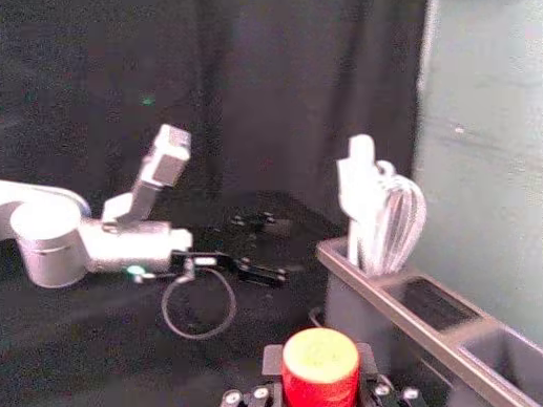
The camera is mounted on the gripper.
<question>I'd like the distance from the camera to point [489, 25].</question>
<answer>77.8cm</answer>
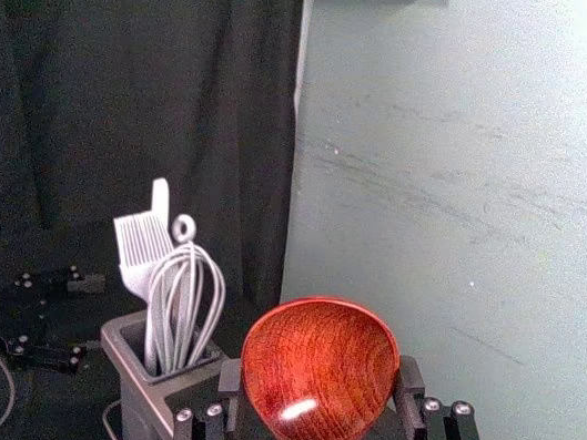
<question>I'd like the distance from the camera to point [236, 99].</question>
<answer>86.2cm</answer>
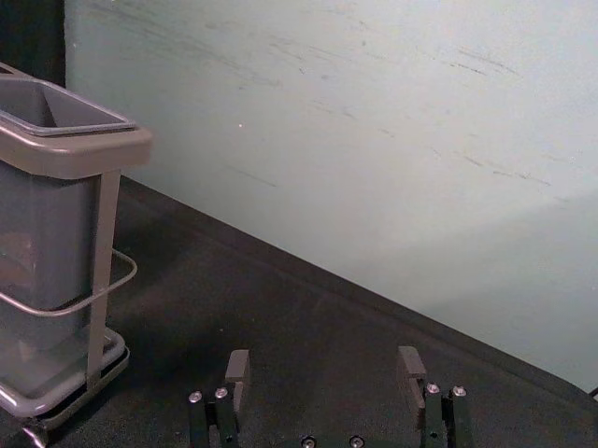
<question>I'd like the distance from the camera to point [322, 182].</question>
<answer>72.0cm</answer>
